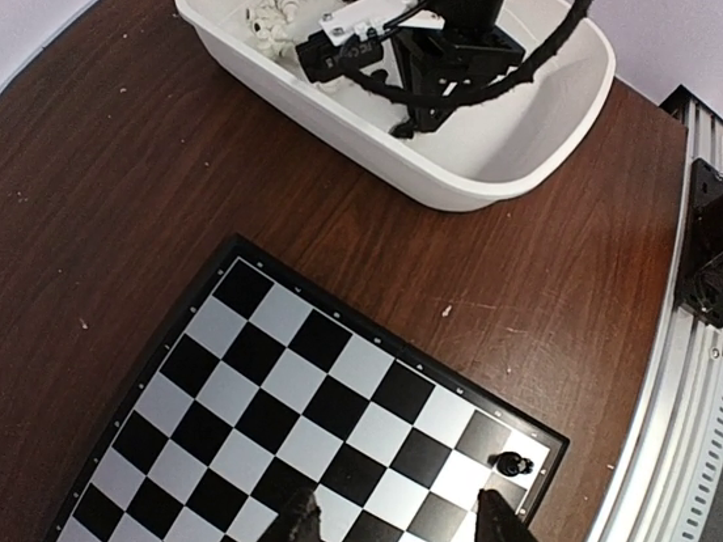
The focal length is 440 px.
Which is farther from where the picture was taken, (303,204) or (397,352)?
(303,204)

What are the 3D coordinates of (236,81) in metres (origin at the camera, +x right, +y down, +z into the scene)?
(-0.116, -0.173, 0.369)

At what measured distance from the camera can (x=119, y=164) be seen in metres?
0.332

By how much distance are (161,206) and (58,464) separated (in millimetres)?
213

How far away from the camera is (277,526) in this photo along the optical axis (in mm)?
74

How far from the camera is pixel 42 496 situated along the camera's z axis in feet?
0.787

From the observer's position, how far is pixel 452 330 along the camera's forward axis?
311 millimetres

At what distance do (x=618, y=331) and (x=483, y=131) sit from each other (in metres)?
0.211

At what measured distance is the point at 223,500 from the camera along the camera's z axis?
244mm

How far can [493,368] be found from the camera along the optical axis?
30.4 centimetres

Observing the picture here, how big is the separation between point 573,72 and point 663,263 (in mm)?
207

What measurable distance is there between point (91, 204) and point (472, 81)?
1.029 ft

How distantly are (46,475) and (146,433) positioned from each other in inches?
4.07

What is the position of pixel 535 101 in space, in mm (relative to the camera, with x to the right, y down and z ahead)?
(168, -168, 388)

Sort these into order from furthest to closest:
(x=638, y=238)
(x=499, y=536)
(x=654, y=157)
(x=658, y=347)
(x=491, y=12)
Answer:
(x=654, y=157) → (x=638, y=238) → (x=658, y=347) → (x=491, y=12) → (x=499, y=536)

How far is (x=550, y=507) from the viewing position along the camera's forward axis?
0.271 meters

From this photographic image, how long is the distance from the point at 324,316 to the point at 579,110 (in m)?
0.258

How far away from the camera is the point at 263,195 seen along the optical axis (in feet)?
1.092

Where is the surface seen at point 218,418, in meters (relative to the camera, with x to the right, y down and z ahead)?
(-0.092, 0.093, 0.261)

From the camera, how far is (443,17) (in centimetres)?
25.6

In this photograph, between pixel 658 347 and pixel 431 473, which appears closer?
pixel 431 473

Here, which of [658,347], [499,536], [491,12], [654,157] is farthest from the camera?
[654,157]

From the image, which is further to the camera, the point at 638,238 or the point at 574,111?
the point at 638,238
